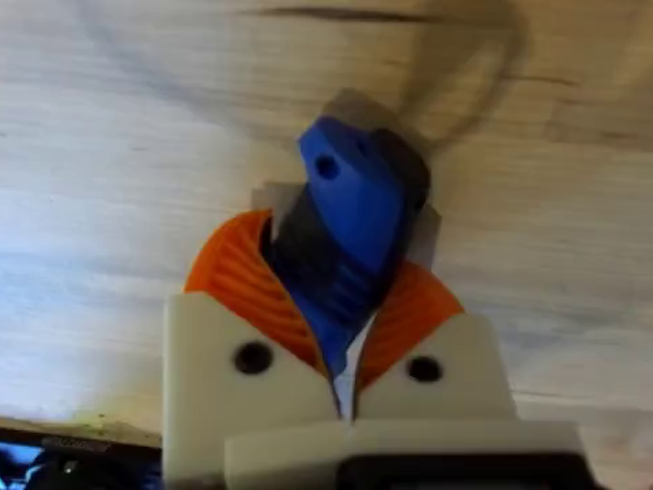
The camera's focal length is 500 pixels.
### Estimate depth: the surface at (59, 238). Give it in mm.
It's roughly 224 mm from the lens.

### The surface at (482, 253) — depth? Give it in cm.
That's 20.2 cm.

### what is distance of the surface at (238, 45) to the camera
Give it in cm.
Close to 16.1 cm.

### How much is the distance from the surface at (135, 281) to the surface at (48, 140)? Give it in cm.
My estimate is 7.3 cm.

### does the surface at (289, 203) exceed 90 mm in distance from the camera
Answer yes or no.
Yes.

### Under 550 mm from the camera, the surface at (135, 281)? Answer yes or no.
Yes.

